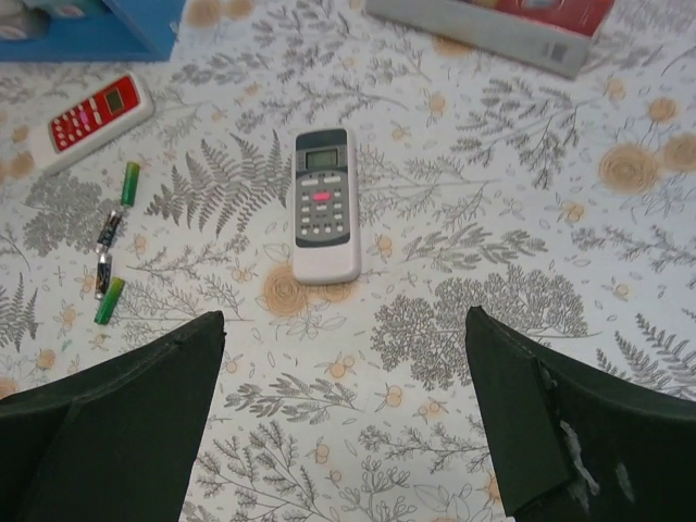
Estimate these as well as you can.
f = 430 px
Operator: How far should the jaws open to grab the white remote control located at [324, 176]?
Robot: 5.3 cm.
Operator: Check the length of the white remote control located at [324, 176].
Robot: 13.1 cm.
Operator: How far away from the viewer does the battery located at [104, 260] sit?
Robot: 39.0 cm.
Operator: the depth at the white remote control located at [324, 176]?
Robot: 35.1 cm.
